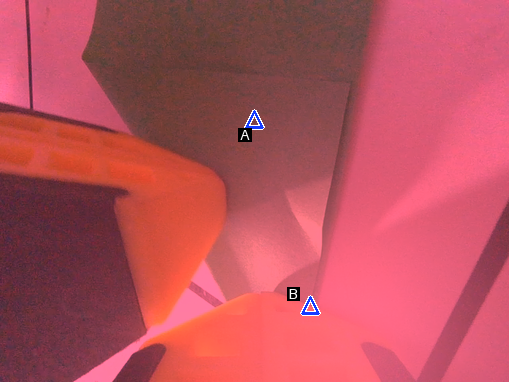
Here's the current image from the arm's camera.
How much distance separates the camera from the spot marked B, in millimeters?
83
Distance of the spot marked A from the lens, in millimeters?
83
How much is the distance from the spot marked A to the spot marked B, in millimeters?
51
